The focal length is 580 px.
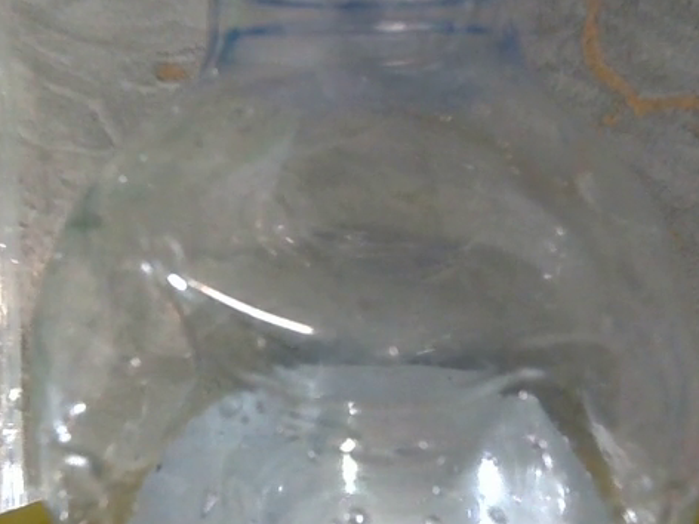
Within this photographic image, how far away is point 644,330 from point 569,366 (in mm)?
13

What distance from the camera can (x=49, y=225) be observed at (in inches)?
3.73

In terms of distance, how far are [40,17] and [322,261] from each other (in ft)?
0.179

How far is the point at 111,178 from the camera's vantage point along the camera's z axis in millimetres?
91

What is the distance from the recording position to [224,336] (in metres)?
0.088

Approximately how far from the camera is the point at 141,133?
0.088 metres

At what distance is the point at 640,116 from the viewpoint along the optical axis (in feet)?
0.255

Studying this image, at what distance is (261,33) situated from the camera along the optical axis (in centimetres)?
8.2

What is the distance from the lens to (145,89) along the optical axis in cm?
8.6

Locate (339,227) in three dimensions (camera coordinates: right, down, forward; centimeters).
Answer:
(-0.1, -0.5, 8.6)

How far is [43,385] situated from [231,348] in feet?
0.134

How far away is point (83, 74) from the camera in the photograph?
0.087 m

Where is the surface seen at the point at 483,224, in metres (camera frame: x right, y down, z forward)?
(0.020, -0.006, 0.084)

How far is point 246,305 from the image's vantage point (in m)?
0.088

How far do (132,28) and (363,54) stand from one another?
0.111 feet

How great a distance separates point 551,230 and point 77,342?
0.260 feet

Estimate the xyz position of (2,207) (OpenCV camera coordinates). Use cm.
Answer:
(-5.7, -0.9, 9.5)
